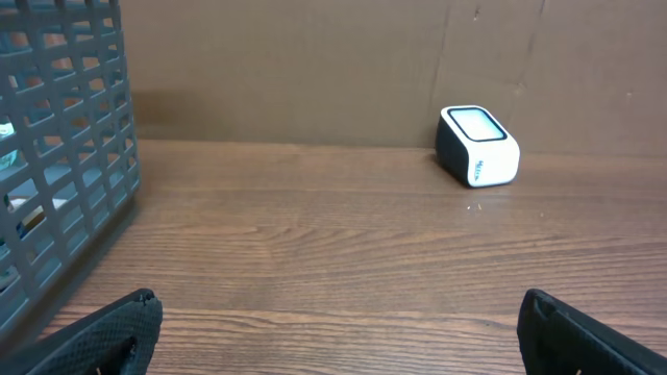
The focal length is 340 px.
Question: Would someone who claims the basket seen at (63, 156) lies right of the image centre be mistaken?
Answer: yes

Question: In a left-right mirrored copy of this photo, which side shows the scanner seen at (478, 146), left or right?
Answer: left

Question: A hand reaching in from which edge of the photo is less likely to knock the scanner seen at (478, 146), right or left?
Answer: left

